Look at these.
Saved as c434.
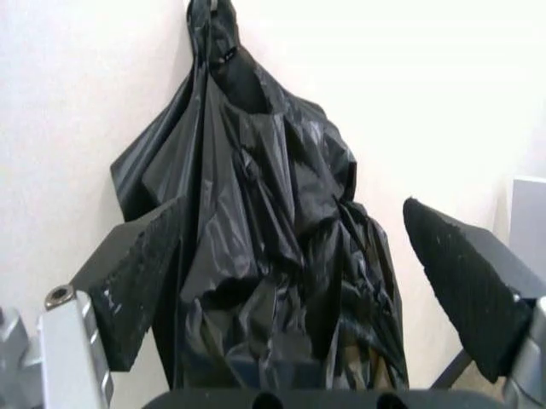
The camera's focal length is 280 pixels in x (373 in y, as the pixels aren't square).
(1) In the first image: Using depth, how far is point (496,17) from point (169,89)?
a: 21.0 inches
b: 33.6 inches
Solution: b
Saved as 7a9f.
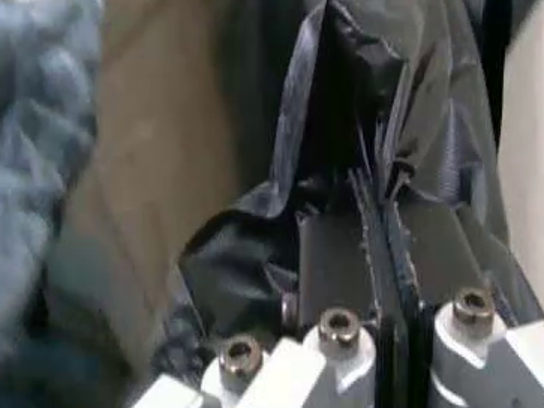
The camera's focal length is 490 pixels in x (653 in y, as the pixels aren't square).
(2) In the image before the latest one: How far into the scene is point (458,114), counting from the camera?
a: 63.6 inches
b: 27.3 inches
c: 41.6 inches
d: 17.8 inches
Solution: b
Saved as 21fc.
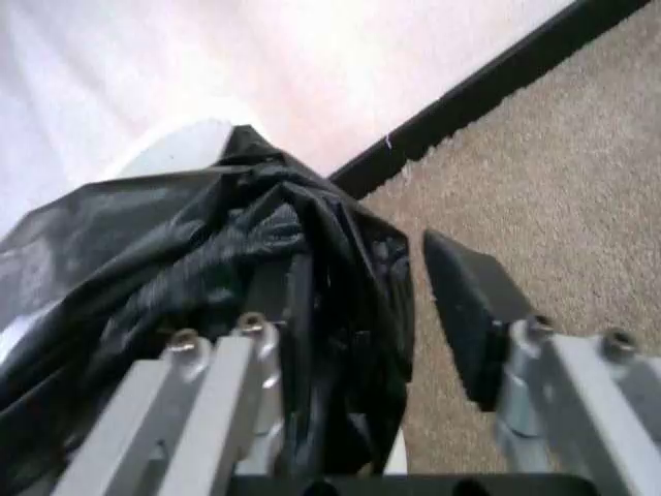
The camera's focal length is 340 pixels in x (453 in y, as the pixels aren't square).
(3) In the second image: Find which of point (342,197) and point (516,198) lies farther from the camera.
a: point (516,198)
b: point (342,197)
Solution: a
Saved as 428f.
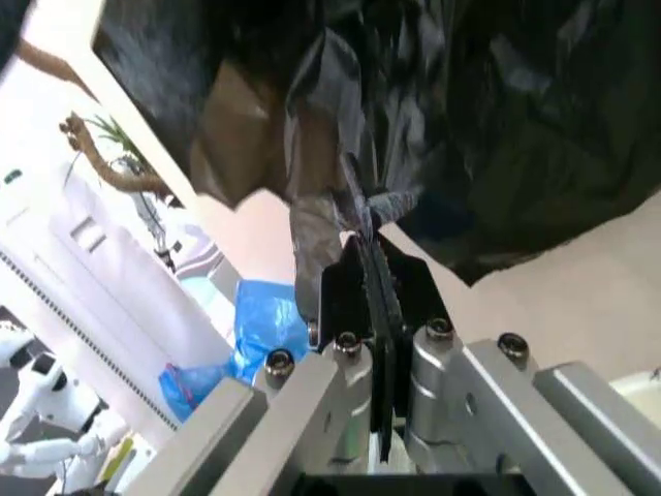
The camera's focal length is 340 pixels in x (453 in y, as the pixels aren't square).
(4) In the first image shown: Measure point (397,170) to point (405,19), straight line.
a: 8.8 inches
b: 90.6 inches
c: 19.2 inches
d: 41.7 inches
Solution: a
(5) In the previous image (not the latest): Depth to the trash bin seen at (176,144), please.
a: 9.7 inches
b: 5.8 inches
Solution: a
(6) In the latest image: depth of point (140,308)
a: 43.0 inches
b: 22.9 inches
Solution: a
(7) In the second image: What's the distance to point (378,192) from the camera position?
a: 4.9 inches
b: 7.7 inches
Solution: a
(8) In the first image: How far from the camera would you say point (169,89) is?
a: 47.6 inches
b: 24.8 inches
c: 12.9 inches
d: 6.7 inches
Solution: c
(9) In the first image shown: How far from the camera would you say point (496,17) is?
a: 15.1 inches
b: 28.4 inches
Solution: b
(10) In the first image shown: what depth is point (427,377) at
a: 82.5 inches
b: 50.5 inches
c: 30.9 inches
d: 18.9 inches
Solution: c
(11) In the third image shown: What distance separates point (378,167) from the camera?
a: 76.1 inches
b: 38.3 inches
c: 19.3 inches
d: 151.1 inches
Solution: c
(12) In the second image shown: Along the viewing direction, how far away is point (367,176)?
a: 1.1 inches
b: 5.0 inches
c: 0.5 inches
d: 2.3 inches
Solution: b
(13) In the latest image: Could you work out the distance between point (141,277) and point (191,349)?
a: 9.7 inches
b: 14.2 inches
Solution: a
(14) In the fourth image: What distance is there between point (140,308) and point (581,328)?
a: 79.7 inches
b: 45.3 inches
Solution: b
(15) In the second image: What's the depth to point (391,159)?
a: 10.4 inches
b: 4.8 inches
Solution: b
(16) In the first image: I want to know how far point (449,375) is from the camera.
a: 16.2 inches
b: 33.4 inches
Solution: b
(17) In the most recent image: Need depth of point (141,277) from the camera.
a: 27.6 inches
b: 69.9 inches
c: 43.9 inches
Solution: c
